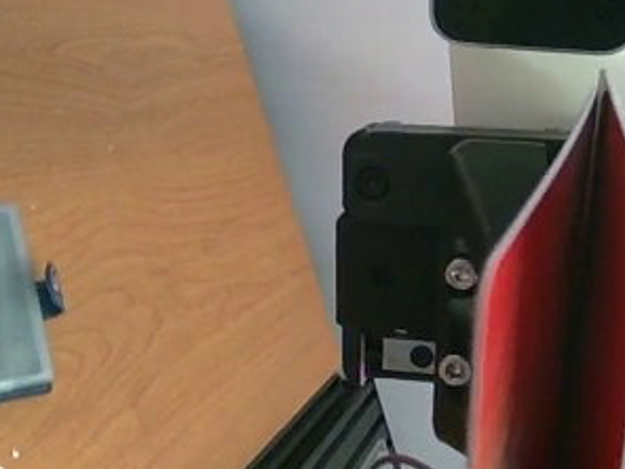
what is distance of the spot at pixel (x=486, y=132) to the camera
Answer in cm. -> Around 17.5 centimetres.
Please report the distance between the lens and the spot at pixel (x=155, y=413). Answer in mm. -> Around 550 millimetres.
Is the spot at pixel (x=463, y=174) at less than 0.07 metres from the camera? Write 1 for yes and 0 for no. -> 0
